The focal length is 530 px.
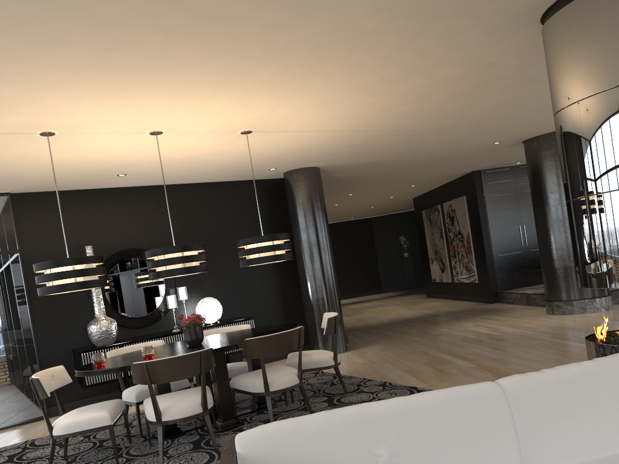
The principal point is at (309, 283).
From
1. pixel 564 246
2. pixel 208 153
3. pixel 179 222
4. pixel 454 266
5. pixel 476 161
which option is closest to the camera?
pixel 208 153

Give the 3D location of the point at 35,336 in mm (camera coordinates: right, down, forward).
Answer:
(-3296, 646, 6416)

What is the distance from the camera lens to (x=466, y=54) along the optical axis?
4.07 meters

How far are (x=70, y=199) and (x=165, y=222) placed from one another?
1204mm

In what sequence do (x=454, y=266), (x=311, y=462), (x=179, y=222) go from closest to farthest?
1. (x=311, y=462)
2. (x=179, y=222)
3. (x=454, y=266)

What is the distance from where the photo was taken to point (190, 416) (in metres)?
4.13

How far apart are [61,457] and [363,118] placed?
14.0 ft

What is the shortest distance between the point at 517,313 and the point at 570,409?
7.63 metres

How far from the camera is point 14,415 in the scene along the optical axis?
625 centimetres

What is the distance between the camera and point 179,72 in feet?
11.7

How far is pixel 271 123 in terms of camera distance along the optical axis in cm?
513

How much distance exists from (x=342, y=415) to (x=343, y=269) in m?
17.1

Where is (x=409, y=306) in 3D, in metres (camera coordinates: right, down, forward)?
(2.45, 0.56, 13.06)

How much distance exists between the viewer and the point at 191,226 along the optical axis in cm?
745

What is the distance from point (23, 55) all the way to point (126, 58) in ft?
1.83

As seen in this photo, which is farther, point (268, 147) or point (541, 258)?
point (541, 258)

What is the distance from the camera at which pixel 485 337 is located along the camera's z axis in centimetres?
727

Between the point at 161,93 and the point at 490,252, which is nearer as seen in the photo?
the point at 161,93

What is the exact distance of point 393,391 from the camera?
5.11 meters

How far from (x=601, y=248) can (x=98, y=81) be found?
3.41m

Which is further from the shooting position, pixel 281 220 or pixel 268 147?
pixel 281 220

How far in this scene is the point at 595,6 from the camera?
3144mm

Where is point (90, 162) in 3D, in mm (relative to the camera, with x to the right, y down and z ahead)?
(-2267, -1251, 5521)
